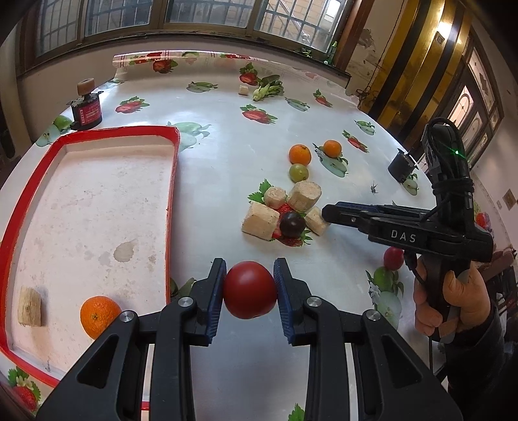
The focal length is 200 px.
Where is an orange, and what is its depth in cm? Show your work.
Location: (299, 154)
Edge pixels: (288, 153), (311, 156)
Size in the image = √((311 − 288)² + (156 − 153)²) = 23 px
True size ≈ 3.4 cm
Distance = focal length × true size / size in the image = 200 × 3.4 / 23 = 29.6 cm
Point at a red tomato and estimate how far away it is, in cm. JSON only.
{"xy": [249, 287], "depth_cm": 10.1}
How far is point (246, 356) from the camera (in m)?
0.13
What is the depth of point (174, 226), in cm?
18.8
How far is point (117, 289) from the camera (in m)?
0.13
